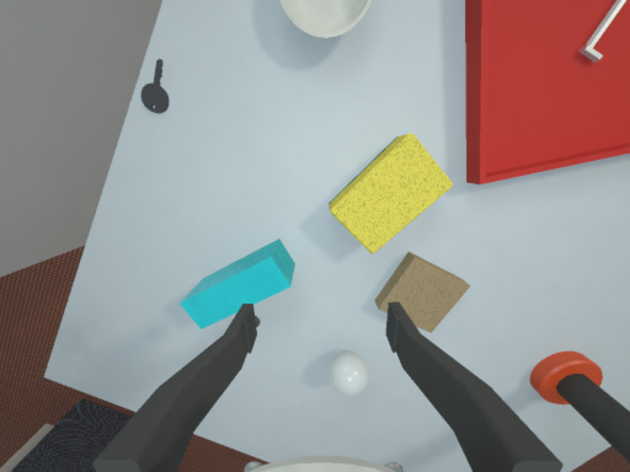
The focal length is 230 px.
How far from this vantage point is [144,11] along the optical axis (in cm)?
44.4

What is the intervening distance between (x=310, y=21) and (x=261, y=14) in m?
0.048

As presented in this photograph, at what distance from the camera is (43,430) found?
165.0cm

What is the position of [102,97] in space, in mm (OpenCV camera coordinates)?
(-424, -277, 460)

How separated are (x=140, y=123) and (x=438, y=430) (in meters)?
0.645

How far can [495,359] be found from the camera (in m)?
0.357

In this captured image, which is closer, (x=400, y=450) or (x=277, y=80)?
(x=277, y=80)

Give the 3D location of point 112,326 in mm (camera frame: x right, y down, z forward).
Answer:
(-299, 133, 339)

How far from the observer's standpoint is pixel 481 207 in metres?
0.280

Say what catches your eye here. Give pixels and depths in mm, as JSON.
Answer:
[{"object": "sponge", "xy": [390, 192], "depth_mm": 236}, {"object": "hex key", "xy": [598, 32], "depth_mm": 217}, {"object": "box", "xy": [422, 291], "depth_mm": 294}, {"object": "block", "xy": [240, 284], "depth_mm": 249}, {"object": "tray", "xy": [543, 86], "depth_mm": 237}]

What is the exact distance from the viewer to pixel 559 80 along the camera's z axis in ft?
0.770

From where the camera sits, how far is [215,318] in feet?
0.866

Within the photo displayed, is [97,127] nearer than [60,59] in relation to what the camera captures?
No

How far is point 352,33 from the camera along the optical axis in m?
0.225

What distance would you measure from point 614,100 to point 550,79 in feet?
0.247

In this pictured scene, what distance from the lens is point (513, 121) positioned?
0.810 feet

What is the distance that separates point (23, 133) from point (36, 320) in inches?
68.08
